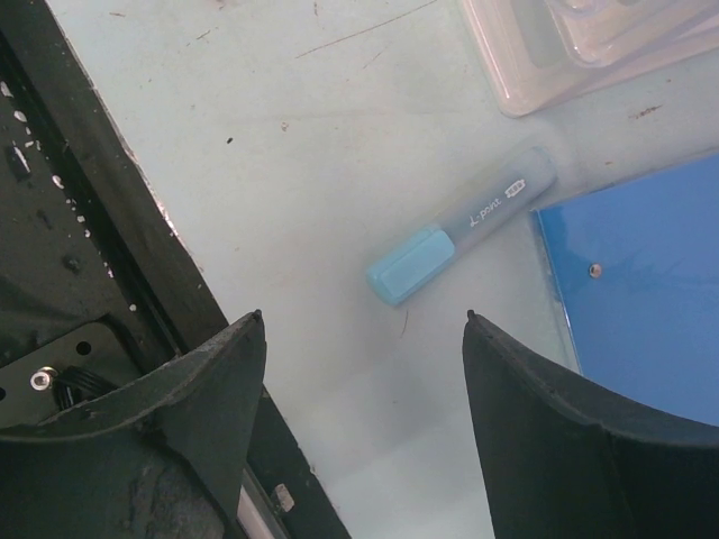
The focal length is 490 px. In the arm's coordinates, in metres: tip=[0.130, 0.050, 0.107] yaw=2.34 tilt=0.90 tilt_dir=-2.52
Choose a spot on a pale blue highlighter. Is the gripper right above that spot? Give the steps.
Pale blue highlighter: at (461, 230)
Spot straight below the gripper: (327, 302)
Gap right in the image ≈ 0.068 m
Gap up in the image ≈ 0.037 m
Image right, in the arm's axes = (cos(yaw), sin(yaw)) = (cos(2.34), sin(2.34)) = (-0.696, 0.718)
Image up, in the arm's axes = (-sin(yaw), cos(yaw)) = (-0.718, -0.696)
Move = gap right · image right + gap up · image up = 0.068 · (-0.696, 0.718) + 0.037 · (-0.718, -0.696) = (-0.074, 0.023) m
Target = tip + move = (0.130, 0.050) + (-0.074, 0.023) = (0.056, 0.073) m
Distance to move = √((-0.074)² + 0.023²) = 0.077 m
Lined up (within 0.02 m)? 0.077 ≥ 0.02, so no
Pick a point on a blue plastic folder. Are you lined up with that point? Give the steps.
Blue plastic folder: at (697, 270)
Spot straight below the gripper: (327, 302)
Gap right in the image ≈ 0.211 m
Gap up in the image ≈ 0.017 m
Image right, in the arm's axes = (cos(yaw), sin(yaw)) = (cos(2.34), sin(2.34)) = (-0.696, 0.718)
Image up, in the arm's axes = (-sin(yaw), cos(yaw)) = (-0.718, -0.696)
Move = gap right · image right + gap up · image up = 0.211 · (-0.696, 0.718) + 0.017 · (-0.718, -0.696) = (-0.159, 0.140) m
Target = tip + move = (0.130, 0.050) + (-0.159, 0.140) = (-0.029, 0.190) m
Distance to move = √((-0.159)² + 0.140²) = 0.212 m
Lined up (within 0.02 m)? 0.212 ≥ 0.02, so no
